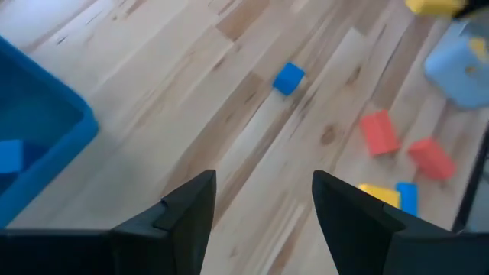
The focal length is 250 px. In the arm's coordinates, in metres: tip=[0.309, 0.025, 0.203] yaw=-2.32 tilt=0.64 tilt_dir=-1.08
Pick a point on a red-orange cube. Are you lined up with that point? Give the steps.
Red-orange cube: pixel (376, 125)
Spot straight below the gripper: (215, 196)
Gap right in the picture ≈ 0.233 m
Gap up in the picture ≈ 0.102 m
Picture right, in the arm's axes = (cos(yaw), sin(yaw)) = (cos(-2.32), sin(-2.32)) = (-0.681, -0.732)
Picture up, in the arm's axes = (-sin(yaw), cos(yaw)) = (0.732, -0.681)
Move = gap right × picture right + gap up × picture up = 0.233 × (-0.681, -0.732) + 0.102 × (0.732, -0.681) = (-0.084, -0.240) m
Target = tip + move = (0.309, 0.025) + (-0.084, -0.240) = (0.225, -0.215) m
Length of the move = √((-0.084)² + (-0.240)²) = 0.254 m
Lined up (within 0.02 m)? 0.254 ≥ 0.02, so no
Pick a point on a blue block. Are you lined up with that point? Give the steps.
Blue block: pixel (289, 77)
Spot straight below the gripper: (215, 196)
Gap right in the picture ≈ 0.095 m
Gap up in the picture ≈ 0.161 m
Picture right, in the arm's axes = (cos(yaw), sin(yaw)) = (cos(-2.32), sin(-2.32)) = (-0.681, -0.732)
Picture up, in the arm's axes = (-sin(yaw), cos(yaw)) = (0.732, -0.681)
Move = gap right × picture right + gap up × picture up = 0.095 × (-0.681, -0.732) + 0.161 × (0.732, -0.681) = (0.053, -0.179) m
Target = tip + move = (0.309, 0.025) + (0.053, -0.179) = (0.362, -0.154) m
Length of the move = √(0.053² + (-0.179)²) = 0.187 m
Lined up (within 0.02 m)? 0.187 ≥ 0.02, so no
